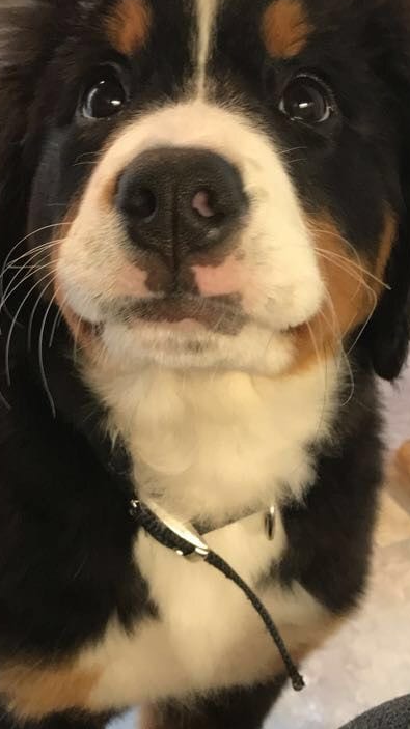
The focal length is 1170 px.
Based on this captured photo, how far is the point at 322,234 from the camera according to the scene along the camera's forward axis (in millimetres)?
971

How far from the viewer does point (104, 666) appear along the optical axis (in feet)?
3.79

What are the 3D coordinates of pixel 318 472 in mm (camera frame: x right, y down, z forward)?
(113, 108, 1186)

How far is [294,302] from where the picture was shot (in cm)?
89

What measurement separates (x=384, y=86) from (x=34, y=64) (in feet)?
1.09

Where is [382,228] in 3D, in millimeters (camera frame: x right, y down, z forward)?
(158, -121, 1066)

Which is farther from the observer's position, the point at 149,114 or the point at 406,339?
the point at 406,339

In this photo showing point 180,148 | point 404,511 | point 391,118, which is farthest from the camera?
point 404,511

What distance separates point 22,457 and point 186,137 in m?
0.40

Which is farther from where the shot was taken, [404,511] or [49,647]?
[404,511]

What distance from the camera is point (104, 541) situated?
112cm

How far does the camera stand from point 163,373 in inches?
41.5

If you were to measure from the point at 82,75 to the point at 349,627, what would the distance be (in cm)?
104

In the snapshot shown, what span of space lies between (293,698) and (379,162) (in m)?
0.90

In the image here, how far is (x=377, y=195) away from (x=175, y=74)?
0.69ft

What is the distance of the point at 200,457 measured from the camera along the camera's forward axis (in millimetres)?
1115

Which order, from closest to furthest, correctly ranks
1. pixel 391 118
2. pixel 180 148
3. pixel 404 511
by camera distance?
pixel 180 148
pixel 391 118
pixel 404 511

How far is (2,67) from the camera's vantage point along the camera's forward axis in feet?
3.81

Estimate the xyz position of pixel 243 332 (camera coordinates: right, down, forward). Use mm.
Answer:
(29, -25, 912)

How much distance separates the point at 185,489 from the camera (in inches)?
44.3

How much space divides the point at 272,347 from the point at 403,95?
31cm

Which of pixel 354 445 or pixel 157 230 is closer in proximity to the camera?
pixel 157 230

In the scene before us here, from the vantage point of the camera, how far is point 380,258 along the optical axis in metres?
1.08
